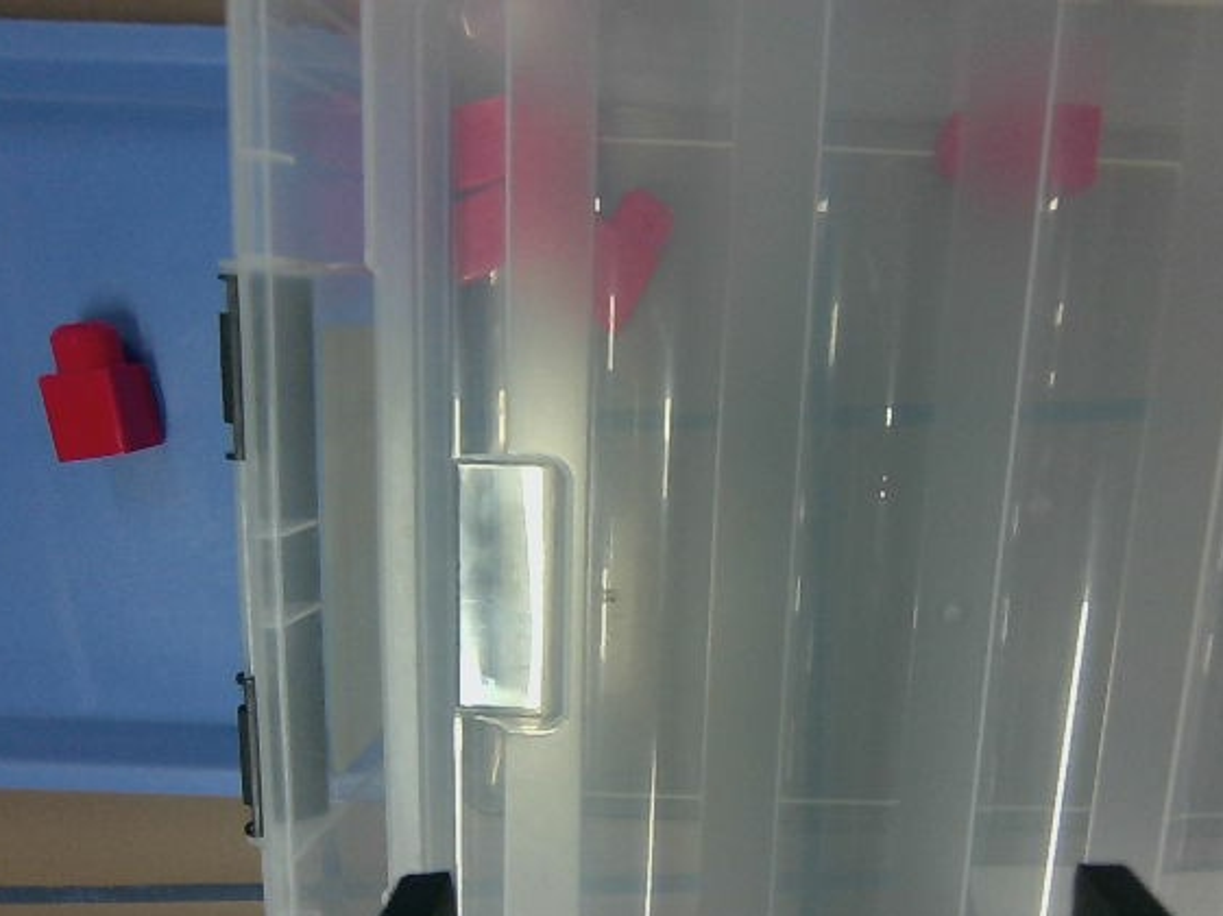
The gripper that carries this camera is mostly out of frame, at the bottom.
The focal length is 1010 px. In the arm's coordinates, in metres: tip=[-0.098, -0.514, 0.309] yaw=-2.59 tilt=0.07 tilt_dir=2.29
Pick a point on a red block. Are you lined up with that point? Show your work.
Red block: pixel (99, 398)
Where the gripper would land: (702, 529)
Error right in the picture ≈ -0.252 m
Error up in the picture ≈ 0.068 m
Picture right, in the arm's axes = (cos(yaw), sin(yaw)) = (cos(-2.59), sin(-2.59)) = (-0.852, -0.524)
Picture up, in the arm's axes = (-sin(yaw), cos(yaw)) = (0.524, -0.852)
Move = error right · picture right + error up · picture up = -0.252 · (-0.852, -0.524) + 0.068 · (0.524, -0.852) = (0.250, 0.074) m
Goal = tip + move = (-0.098, -0.514) + (0.250, 0.074) = (0.152, -0.440) m
Distance to move = √(0.250² + 0.074²) = 0.261 m
Lined up (within 0.02 m)? 0.261 ≥ 0.02, so no
